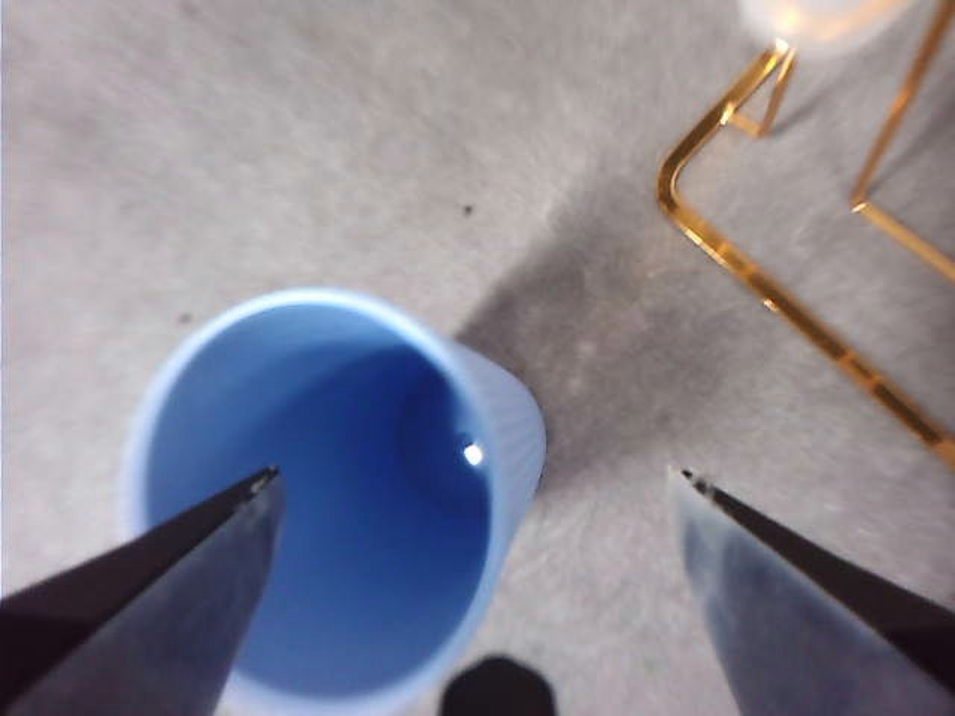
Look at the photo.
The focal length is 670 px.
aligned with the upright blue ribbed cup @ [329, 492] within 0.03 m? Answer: no
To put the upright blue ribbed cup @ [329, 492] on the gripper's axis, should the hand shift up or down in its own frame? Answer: down
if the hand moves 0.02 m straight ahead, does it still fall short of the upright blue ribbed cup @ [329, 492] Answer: yes
